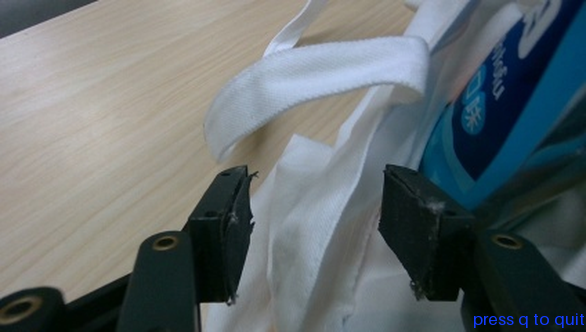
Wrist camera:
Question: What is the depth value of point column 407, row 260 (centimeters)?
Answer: Roughly 8.5 centimetres

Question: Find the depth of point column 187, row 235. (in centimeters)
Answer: Roughly 7.0 centimetres

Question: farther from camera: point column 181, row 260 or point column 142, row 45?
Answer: Point column 142, row 45

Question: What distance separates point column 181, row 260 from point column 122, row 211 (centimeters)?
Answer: Roughly 15.8 centimetres

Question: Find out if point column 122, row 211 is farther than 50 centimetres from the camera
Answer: Nope

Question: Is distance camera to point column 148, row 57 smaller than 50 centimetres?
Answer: Yep

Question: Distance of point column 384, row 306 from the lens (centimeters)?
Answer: Roughly 16.4 centimetres

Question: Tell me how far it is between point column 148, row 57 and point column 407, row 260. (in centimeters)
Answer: Roughly 28.4 centimetres

